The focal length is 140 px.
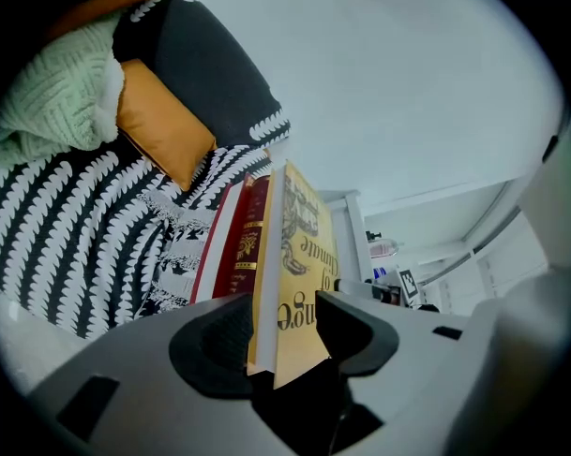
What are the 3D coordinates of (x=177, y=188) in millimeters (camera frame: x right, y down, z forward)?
(-270, -99, 299)

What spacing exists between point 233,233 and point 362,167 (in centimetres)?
60.0

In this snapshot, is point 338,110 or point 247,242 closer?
point 247,242

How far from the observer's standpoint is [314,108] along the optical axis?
37.0cm

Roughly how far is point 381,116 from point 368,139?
0.099m

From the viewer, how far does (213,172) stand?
355mm

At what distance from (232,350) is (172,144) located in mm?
389

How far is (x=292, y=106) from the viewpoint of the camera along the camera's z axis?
1.216 feet

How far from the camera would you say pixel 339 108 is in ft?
1.180

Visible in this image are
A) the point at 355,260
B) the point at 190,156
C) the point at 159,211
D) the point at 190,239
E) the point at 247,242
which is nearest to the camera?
the point at 247,242

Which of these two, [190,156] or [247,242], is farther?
[190,156]

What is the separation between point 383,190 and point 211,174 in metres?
0.753

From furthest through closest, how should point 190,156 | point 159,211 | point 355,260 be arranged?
point 355,260, point 190,156, point 159,211

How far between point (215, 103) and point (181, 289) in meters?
0.434

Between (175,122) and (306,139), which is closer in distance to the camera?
(175,122)

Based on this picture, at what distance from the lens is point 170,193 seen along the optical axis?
0.283m

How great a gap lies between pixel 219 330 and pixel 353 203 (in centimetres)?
69.4

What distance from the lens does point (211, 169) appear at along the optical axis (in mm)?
393

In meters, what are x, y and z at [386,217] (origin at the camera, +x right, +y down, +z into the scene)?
(0.753, -0.076, 0.927)

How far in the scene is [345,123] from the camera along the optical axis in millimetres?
399

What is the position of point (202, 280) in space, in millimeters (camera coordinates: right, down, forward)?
(-101, 64, 154)

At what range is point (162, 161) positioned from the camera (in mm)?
237

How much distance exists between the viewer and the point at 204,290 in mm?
145
